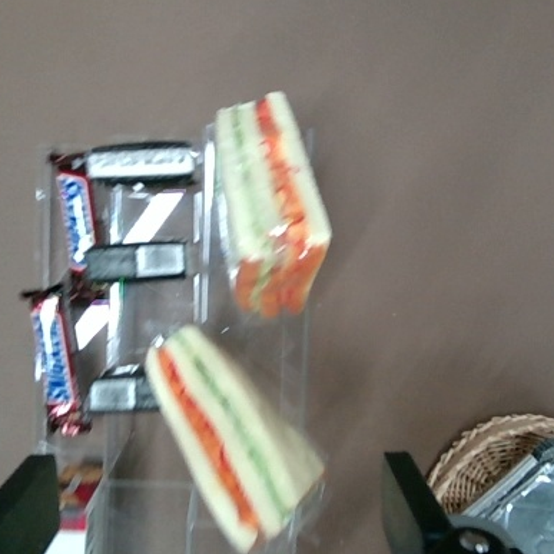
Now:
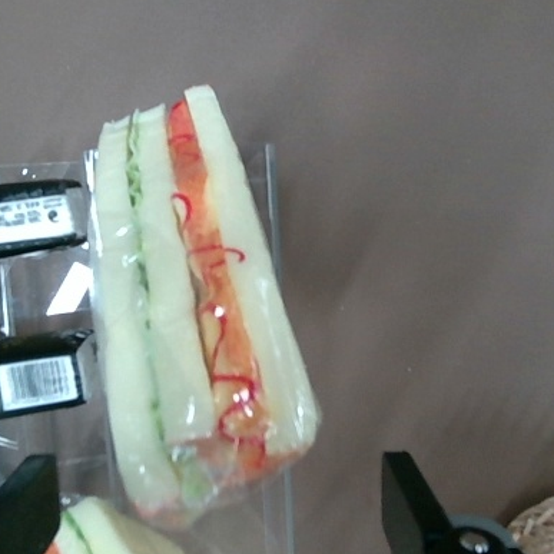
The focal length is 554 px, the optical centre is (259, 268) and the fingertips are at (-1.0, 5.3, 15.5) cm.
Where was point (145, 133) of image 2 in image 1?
[243, 114]
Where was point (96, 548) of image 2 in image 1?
[194, 348]
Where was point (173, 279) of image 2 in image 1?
[262, 177]
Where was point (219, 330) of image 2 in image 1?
[286, 197]
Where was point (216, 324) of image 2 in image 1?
[285, 195]
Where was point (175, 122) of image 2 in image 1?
[261, 109]
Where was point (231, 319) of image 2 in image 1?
[292, 193]
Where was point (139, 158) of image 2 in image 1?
[240, 125]
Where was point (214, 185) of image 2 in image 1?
[283, 138]
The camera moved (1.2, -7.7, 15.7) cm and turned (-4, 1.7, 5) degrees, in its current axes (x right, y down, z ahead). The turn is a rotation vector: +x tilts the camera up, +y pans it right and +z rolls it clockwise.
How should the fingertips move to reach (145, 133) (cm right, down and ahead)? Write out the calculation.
Match in image 1: (243, 114)
Lens distortion: small
Corrected for the turn = (243, 114) rotated by (4, -1.7, -5) degrees = (211, 74)
Shift in x = 211 - 145 = 66 px
Pixels from centre = 211 - 259 = -48 px
Depth = (focal length * move right - pixels from centre * move ahead) / shift = (554 * 1.2 - (-48) * 15.7) / 66 = (664.8 - (-753.6)) / 66 = 1418.4 / 66 = 21.5 cm
Right of the camera = (x - centre x) * depth / focal length = (145 - 259) * 21.5 / 554 = -4.4 cm
Down from the camera = (y - centre y) * depth / focal length = (133 - 268) * 21.5 / 554 = -5.2 cm
Offset = (right, down, depth) - fingertips = (-4.4, -5.2, 21.5) - (-1.0, 5.3, 15.5) = (-3.4, -10.5, 6.0) cm
Would closing now pinch that exact spot? no
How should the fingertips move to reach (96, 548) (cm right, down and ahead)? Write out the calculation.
Match in image 1: (194, 348)
Lens distortion: small
Corrected for the turn = (194, 348) rotated by (4, -1.7, -5) degrees = (183, 315)
Shift in y = 315 - 548 = -233 px
Pixels from centre = 315 - 268 = 47 px
Depth = (focal length * move down - pixels from centre * move ahead) / shift = (554 * (-7.7) - 47 * 15.7) / (-233) = (-4265.8 - 737.9) / (-233) = -5003.7 / (-233) = 21.5 cm
Right of the camera ≈ -6.4 cm
Down from the camera ≈ 11.0 cm
Offset = (right, down, depth) - fingertips = (-6.4, 11.0, 21.5) - (-1.0, 5.3, 15.5) = (-5.4, 5.7, 6.0) cm
Would closing now pinch that exact spot? no
